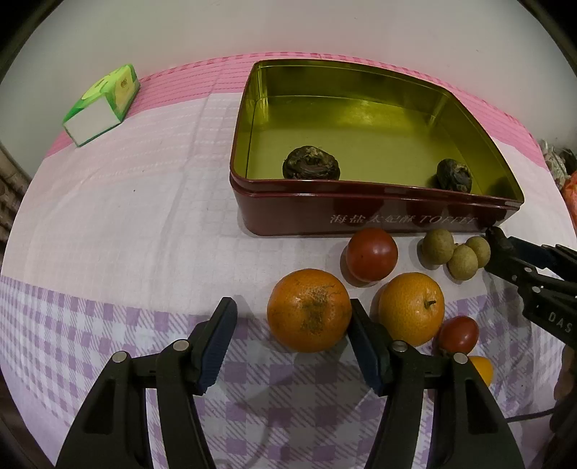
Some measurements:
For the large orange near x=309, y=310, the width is 38 millimetres.
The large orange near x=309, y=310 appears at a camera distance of 92 millimetres.
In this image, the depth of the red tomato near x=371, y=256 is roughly 111 millimetres.
